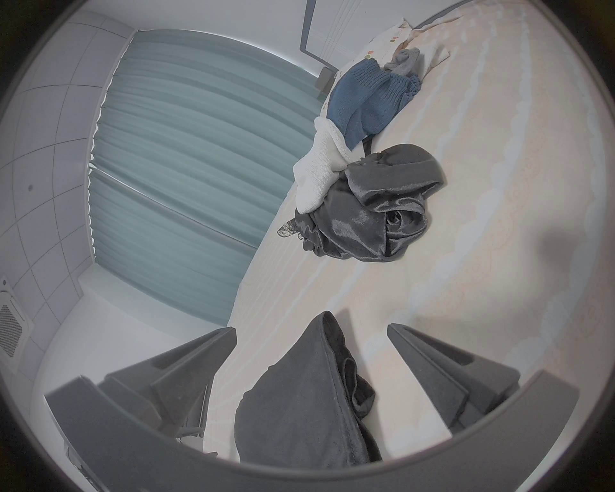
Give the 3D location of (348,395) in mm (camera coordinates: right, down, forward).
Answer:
(33, 116, 101)

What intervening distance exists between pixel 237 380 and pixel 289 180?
1.463 m

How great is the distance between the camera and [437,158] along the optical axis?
13.1 centimetres

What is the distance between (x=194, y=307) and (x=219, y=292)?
1.955 feet

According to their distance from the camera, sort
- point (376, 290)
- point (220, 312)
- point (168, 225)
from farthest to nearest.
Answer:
1. point (220, 312)
2. point (168, 225)
3. point (376, 290)

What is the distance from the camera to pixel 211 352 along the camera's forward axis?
0.211ft

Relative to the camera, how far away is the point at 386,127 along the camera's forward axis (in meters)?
0.252

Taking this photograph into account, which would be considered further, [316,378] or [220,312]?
[220,312]

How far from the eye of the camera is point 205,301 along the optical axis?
206.1cm

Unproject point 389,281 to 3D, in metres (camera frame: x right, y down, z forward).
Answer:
(0.074, 0.031, 0.139)

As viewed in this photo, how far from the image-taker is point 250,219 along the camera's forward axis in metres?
1.593

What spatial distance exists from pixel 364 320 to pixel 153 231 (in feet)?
7.415

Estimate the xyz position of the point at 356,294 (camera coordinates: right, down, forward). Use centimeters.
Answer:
(5.3, 5.1, 16.9)

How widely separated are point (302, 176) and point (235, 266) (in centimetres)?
181.3

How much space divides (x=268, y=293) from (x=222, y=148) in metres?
1.392

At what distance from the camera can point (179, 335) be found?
181.9 centimetres

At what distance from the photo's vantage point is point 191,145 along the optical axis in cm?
115.1

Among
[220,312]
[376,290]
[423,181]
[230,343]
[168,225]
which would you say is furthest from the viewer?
[220,312]

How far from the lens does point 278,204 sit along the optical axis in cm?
155.6

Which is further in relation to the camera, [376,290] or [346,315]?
[346,315]

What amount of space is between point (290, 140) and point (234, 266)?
1.446m

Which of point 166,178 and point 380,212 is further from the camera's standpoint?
point 166,178

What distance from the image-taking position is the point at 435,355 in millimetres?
50
